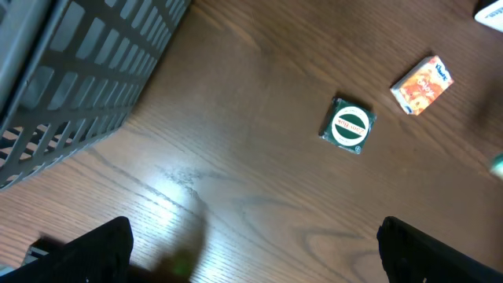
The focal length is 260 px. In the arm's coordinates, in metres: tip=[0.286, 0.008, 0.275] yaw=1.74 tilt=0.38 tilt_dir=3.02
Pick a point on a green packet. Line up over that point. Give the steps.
Green packet: pixel (350, 123)
Going straight down, the gripper lands at: (231, 147)
Offset right in the image ≈ 0.167 m
Offset up in the image ≈ 0.037 m
Image right, in the arm's axes = (cos(yaw), sin(yaw)) = (cos(1.74), sin(1.74)) = (-0.168, 0.986)
Image up, in the arm's axes = (-sin(yaw), cos(yaw)) = (-0.986, -0.168)
Move = offset right · image right + offset up · image up = 0.167 · (-0.168, 0.986) + 0.037 · (-0.986, -0.168) = (-0.065, 0.158) m
New position = tip + move = (0.286, 0.008) + (-0.065, 0.158) = (0.221, 0.166) m
Length of the move = √((-0.065)² + 0.158²) = 0.171 m
Lined up before moving (within 0.02 m)? 0.171 ≥ 0.02, so no
